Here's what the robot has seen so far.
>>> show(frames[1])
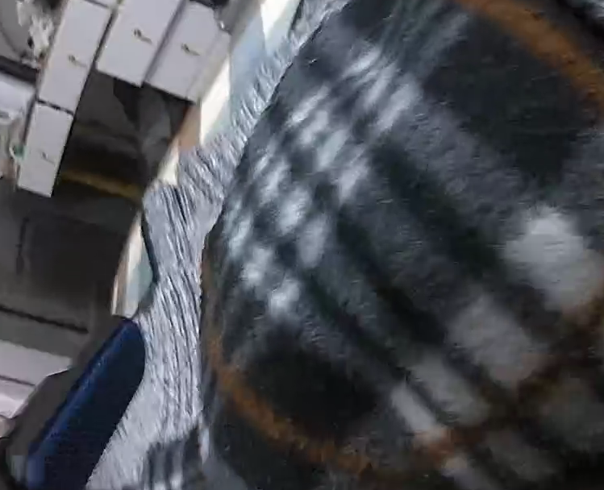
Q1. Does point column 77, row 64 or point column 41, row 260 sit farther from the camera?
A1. point column 41, row 260

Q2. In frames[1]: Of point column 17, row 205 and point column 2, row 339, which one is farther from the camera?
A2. point column 2, row 339

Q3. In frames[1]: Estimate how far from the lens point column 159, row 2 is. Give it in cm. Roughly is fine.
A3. 119 centimeters

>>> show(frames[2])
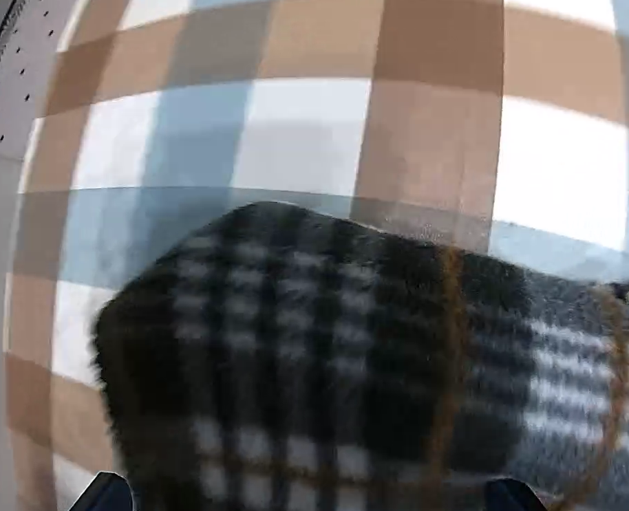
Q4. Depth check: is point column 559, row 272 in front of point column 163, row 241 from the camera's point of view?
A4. yep

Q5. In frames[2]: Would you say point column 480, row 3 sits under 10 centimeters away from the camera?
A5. nope

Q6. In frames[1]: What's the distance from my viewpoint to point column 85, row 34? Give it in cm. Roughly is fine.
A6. 122 centimeters

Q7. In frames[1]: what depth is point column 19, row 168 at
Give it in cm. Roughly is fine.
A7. 149 centimeters

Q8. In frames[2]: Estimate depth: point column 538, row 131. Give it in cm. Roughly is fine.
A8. 23 centimeters

